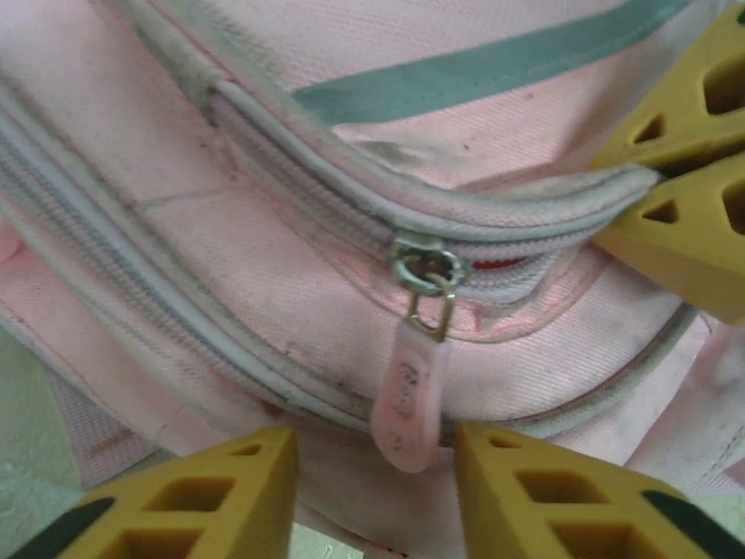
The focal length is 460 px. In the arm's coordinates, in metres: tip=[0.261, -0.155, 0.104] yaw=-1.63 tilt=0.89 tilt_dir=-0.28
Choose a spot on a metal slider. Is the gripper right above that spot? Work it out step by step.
Metal slider: at (424, 266)
Spot straight below the gripper: (371, 442)
Offset right in the picture ~ 0.001 m
Offset up in the picture ~ 0.028 m
Picture right, in the arm's axes = (cos(yaw), sin(yaw)) = (cos(-1.63), sin(-1.63)) = (-0.059, -0.998)
Picture up, in the arm's axes = (-sin(yaw), cos(yaw)) = (0.998, -0.059)
Move = offset right * picture right + offset up * picture up = 0.001 * (-0.059, -0.998) + 0.028 * (0.998, -0.059) = (0.028, -0.003) m
Goal = tip + move = (0.261, -0.155) + (0.028, -0.003) = (0.289, -0.158) m
Distance to move = sqrt(0.028**2 + (-0.003)**2) = 0.028 m
Lined up (within 0.02 m)? 0.028 >= 0.02, so no
